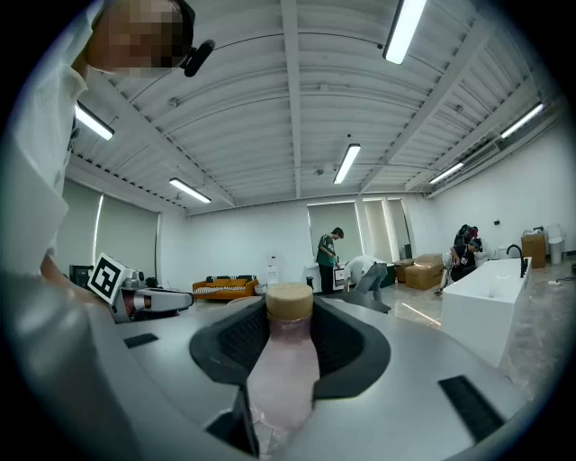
### By what amount is pixel (274,254) deeper than pixel (337,283) (meters)? No need to be exact.
about 0.6 meters

### By what amount is pixel (179,265) deeper than pixel (213,121) (meters)? No need to be exact.
about 2.2 meters

### By what amount is pixel (410,192) deeper than pixel (344,151) (meters)? No need to be exact.
about 1.3 meters

